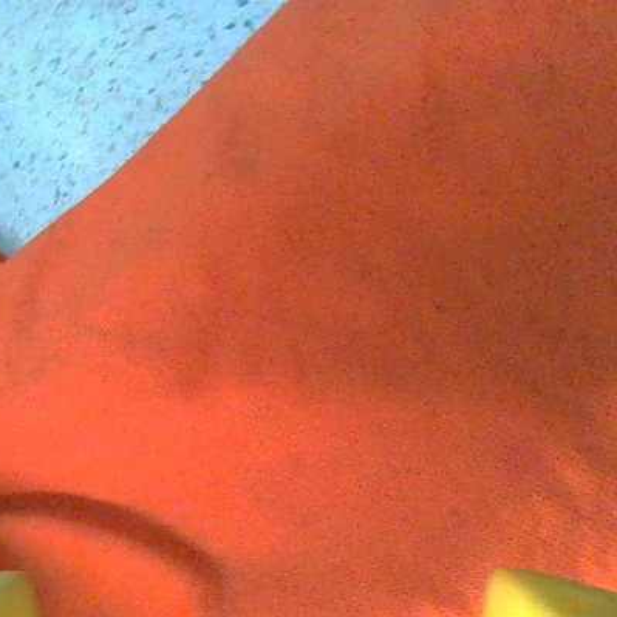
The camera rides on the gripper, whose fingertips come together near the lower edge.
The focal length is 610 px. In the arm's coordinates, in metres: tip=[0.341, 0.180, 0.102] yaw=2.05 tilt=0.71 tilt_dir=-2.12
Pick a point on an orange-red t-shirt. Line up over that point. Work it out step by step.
Orange-red t-shirt: at (371, 310)
Spot straight below the gripper: (383, 534)
Gap right in the image ~ 0.001 m
Gap up in the image ~ 0.064 m
Image right, in the arm's axes = (cos(yaw), sin(yaw)) = (cos(2.05), sin(2.05)) = (-0.461, 0.887)
Image up, in the arm's axes = (-sin(yaw), cos(yaw)) = (-0.887, -0.461)
Move = gap right * image right + gap up * image up = 0.001 * (-0.461, 0.887) + 0.064 * (-0.887, -0.461) = (-0.057, -0.029) m
New position = tip + move = (0.341, 0.180) + (-0.057, -0.029) = (0.284, 0.151) m
Length of the move = sqrt((-0.057)**2 + (-0.029)**2) = 0.064 m
Lined up before the move (within 0.02 m)? 0.064 >= 0.02, so no
